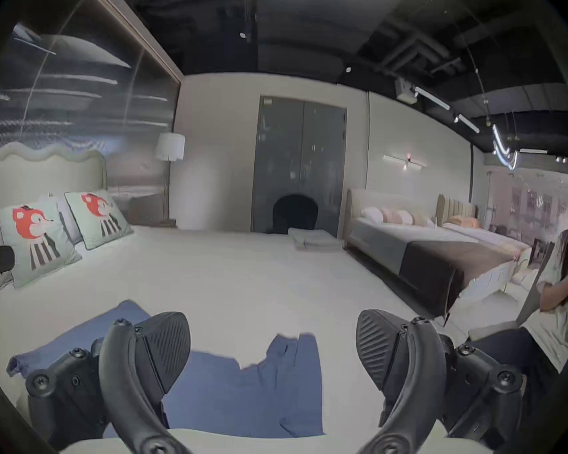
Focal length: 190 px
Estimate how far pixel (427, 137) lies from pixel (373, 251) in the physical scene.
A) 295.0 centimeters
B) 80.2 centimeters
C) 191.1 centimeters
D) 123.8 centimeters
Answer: A
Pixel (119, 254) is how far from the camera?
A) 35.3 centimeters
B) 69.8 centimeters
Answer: B
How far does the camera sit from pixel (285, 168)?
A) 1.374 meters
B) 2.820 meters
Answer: B
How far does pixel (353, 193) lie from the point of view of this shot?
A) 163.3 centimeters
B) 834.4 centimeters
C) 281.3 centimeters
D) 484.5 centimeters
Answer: C
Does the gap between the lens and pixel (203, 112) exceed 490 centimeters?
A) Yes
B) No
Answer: B
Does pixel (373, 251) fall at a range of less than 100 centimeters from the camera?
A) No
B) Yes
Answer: A
